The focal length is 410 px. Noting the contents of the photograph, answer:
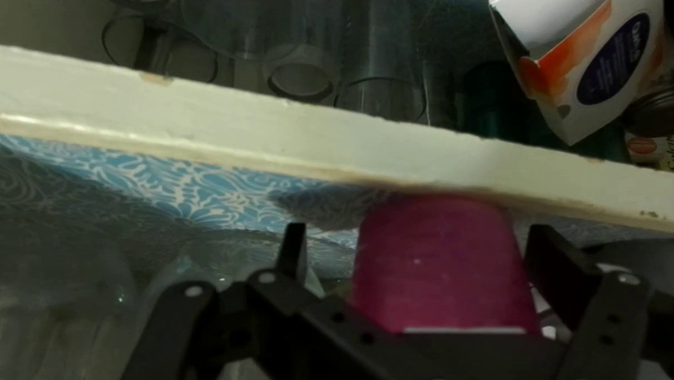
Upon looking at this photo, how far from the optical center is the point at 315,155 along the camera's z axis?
0.125 m

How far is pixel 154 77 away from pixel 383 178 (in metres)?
0.075

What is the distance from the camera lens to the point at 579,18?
282 millimetres

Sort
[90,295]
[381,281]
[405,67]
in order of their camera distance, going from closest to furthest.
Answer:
[381,281], [90,295], [405,67]

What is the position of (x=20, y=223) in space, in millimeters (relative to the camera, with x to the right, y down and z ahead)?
(-137, 15, 177)

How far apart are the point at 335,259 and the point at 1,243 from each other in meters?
0.158

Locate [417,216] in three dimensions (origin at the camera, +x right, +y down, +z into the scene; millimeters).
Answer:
(27, 9, 137)

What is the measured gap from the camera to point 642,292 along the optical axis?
10.8 centimetres

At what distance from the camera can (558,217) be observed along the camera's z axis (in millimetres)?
157

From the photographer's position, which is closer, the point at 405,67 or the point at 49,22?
the point at 49,22

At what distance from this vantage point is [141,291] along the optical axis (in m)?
0.201

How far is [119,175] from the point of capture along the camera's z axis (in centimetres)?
13.5

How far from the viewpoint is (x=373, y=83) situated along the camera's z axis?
34.8 centimetres

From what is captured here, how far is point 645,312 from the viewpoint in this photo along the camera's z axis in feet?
0.309

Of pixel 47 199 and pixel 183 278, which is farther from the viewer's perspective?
pixel 183 278

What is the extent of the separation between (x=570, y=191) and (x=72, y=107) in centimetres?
16.2

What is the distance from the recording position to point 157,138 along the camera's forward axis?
0.374ft

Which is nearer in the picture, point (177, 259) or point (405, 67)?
point (177, 259)

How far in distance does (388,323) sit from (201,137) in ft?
0.253

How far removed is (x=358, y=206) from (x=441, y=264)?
0.133 feet

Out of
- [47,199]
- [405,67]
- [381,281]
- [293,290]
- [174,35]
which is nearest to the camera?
[293,290]

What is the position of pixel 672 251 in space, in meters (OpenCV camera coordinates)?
(0.146, 0.027, 0.178)

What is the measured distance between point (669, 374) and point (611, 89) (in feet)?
0.828
